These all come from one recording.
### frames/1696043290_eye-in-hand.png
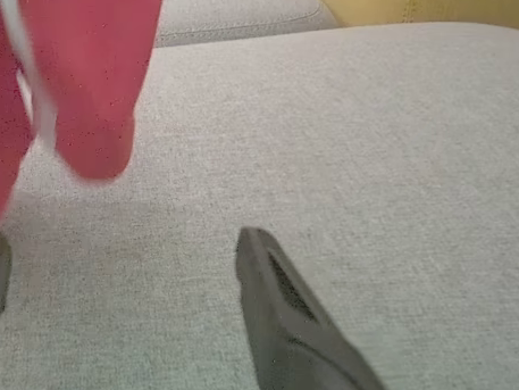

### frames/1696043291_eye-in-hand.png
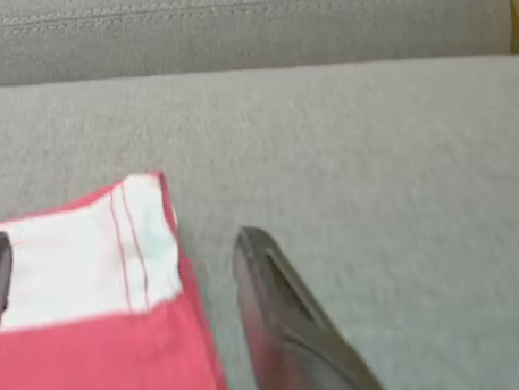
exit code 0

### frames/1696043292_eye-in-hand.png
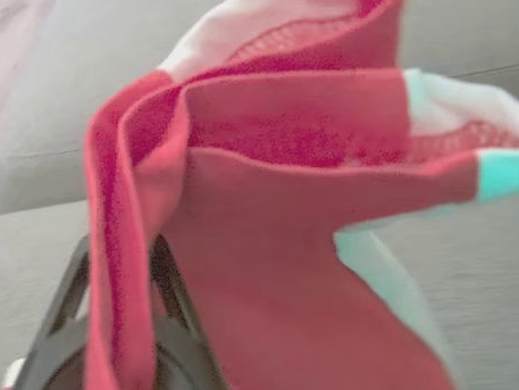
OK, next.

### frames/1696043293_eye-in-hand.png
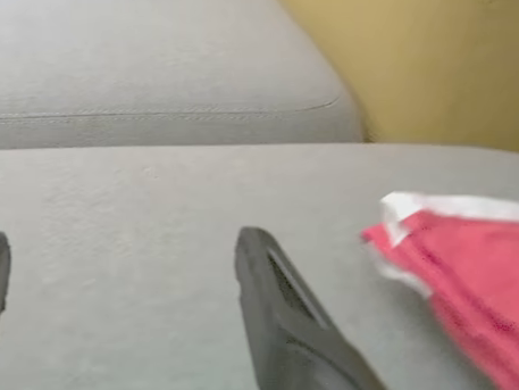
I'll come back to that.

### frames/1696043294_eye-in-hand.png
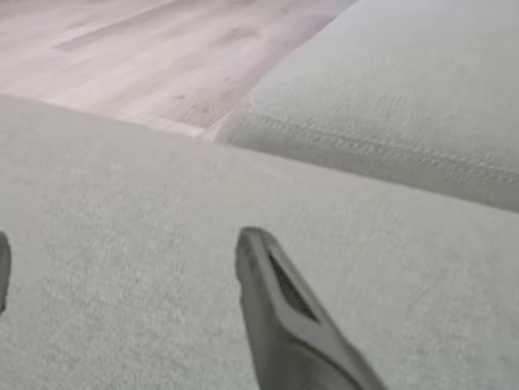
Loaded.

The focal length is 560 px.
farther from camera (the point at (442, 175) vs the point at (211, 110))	The point at (211, 110).
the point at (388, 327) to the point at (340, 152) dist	29.0 cm.
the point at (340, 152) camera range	49.4 cm.
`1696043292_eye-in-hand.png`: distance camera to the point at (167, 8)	57.8 cm.
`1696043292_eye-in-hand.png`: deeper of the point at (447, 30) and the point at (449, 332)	The point at (447, 30).
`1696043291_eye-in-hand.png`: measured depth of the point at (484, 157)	22.5 cm.
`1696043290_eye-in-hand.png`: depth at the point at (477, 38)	49.2 cm.
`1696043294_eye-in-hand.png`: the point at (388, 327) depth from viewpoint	21.6 cm.
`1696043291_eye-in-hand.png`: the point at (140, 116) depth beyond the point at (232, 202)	4.3 cm.
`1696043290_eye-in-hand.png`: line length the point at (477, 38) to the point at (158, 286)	37.5 cm.
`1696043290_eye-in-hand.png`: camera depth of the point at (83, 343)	19.6 cm.
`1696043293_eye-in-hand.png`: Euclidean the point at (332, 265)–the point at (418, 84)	32.9 cm.
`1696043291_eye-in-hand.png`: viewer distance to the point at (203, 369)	14.6 cm.
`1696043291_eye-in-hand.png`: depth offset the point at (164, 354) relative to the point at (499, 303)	-3.0 cm.
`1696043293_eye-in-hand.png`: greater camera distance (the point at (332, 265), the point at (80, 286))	The point at (332, 265).
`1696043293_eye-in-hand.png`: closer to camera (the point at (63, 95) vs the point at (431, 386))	The point at (431, 386).
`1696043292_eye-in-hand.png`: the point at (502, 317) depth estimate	24.5 cm.
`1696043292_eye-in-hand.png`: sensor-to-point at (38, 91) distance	52.8 cm.
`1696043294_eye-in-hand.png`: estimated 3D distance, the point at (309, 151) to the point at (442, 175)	10.1 cm.
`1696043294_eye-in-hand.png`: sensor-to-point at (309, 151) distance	50.1 cm.
